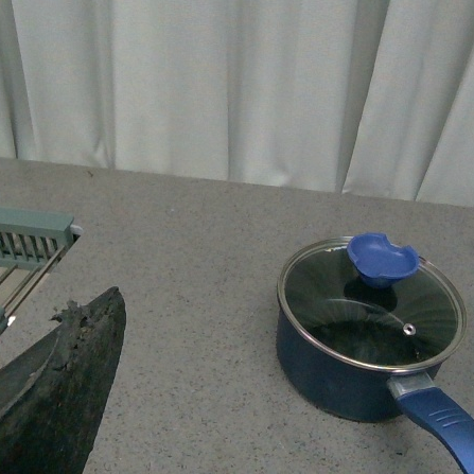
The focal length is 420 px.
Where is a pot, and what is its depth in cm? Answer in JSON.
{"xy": [369, 367], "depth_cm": 32.3}
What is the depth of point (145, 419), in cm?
36.3
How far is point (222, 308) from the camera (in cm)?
48.3
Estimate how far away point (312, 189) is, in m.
0.73
